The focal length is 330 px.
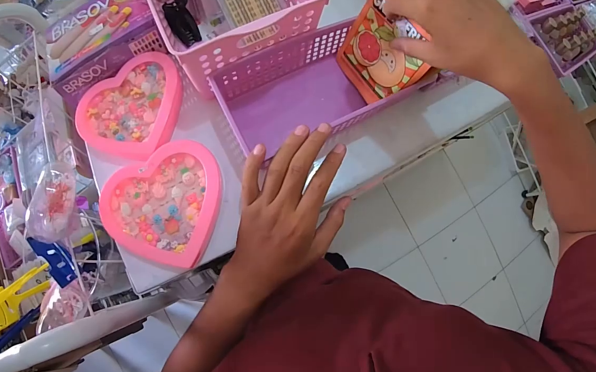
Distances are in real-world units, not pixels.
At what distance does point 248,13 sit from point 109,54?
0.609ft

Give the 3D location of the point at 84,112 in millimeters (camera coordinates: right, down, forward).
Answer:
(-278, -91, 349)

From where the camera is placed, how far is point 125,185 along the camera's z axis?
1.116 ft

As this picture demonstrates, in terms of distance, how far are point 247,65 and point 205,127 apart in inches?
3.81

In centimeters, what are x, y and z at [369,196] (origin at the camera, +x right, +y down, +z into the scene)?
(31.7, 4.7, 142.4)

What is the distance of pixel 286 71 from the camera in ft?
1.292

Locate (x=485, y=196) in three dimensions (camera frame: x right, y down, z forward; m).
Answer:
(0.991, 0.068, 1.522)

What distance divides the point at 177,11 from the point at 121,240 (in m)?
0.301

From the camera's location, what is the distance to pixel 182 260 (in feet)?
1.071

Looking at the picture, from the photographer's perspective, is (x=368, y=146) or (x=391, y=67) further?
(x=368, y=146)

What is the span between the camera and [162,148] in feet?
1.126

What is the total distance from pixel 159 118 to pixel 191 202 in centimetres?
10.6

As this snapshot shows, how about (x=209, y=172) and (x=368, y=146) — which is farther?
(x=368, y=146)

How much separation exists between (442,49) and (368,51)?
126 mm

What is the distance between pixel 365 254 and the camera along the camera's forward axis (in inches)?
55.54

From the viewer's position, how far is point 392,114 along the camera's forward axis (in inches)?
15.88

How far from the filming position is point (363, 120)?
39.4 centimetres

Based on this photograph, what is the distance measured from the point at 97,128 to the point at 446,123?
1.518 feet

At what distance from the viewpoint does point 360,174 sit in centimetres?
39.3

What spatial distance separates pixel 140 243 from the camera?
0.328 meters
